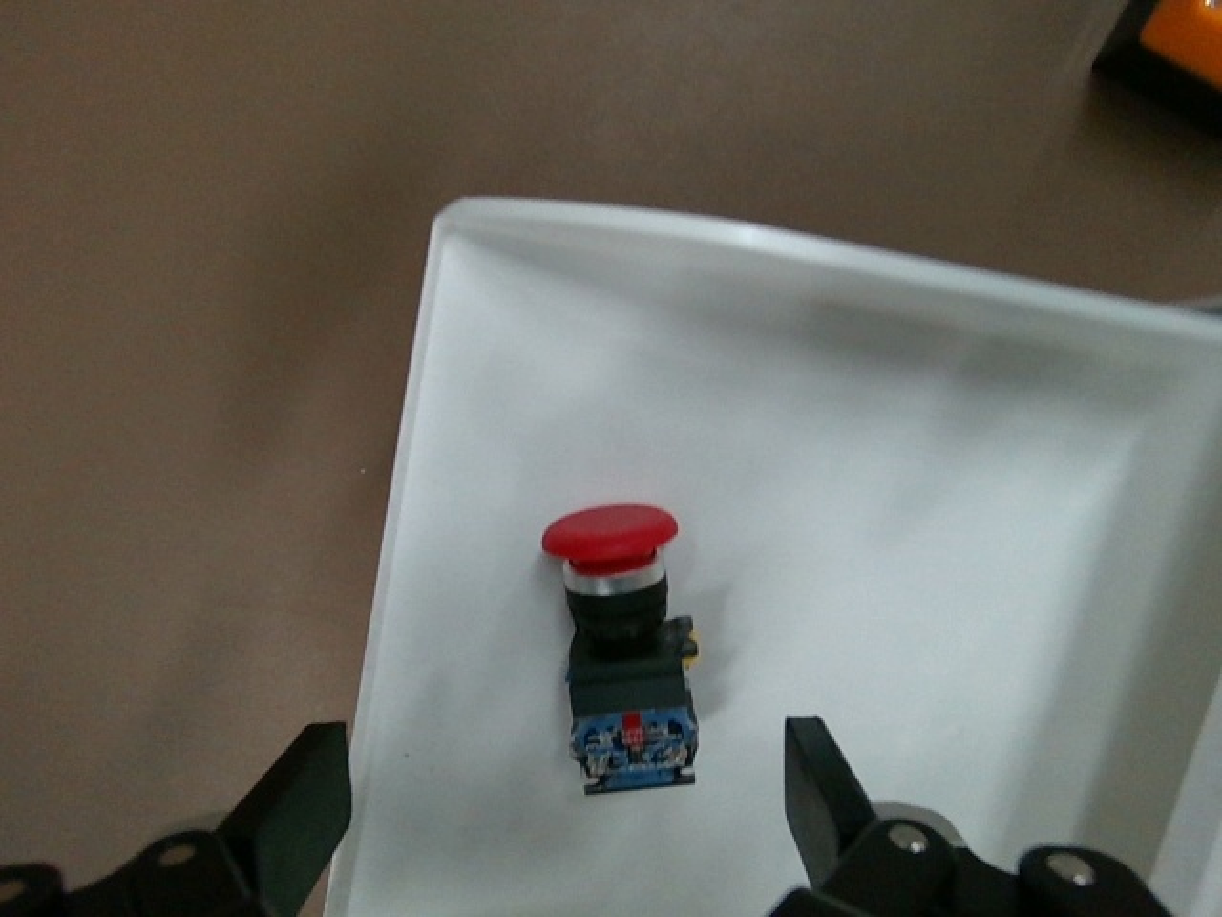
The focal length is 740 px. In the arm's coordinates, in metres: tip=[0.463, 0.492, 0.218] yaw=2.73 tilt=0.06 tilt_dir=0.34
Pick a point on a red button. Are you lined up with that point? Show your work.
Red button: at (604, 539)
Going straight down, the gripper lands at: (596, 578)
Gap right in the image ≈ 0.003 m
Gap up in the image ≈ 0.014 m
Image right, in the arm's axes = (cos(yaw), sin(yaw)) = (cos(2.73), sin(2.73)) = (-0.916, 0.400)
Image up, in the arm's axes = (-sin(yaw), cos(yaw)) = (-0.400, -0.916)
Move = gap right · image right + gap up · image up = 0.003 · (-0.916, 0.400) + 0.014 · (-0.400, -0.916) = (-0.008, -0.012) m
Goal = tip + move = (0.463, 0.492) + (-0.008, -0.012) = (0.455, 0.480) m
Distance to move = √((-0.008)² + (-0.012)²) = 0.014 m
Lined up (within 0.02 m)? 0.014 < 0.02, so yes
